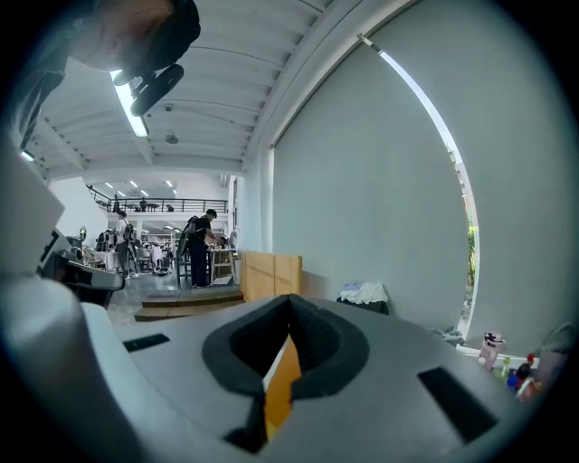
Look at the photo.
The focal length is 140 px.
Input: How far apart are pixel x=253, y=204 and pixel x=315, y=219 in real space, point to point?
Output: Approximately 1.19 m
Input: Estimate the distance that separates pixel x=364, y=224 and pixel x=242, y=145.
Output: Approximately 2.45 m
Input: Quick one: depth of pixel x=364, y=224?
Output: Approximately 0.75 m
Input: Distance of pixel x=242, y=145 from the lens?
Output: Approximately 2.18 m
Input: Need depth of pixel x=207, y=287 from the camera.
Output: Approximately 2.36 m
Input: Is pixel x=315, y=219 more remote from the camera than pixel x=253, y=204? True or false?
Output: False
